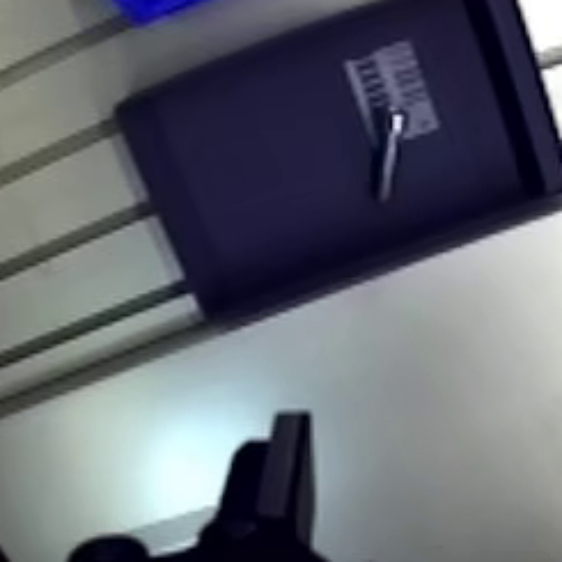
Test: the dark tray width greater than 0.3 meters? (yes/no)
no

Need the dark tray's length.
0.208 meters

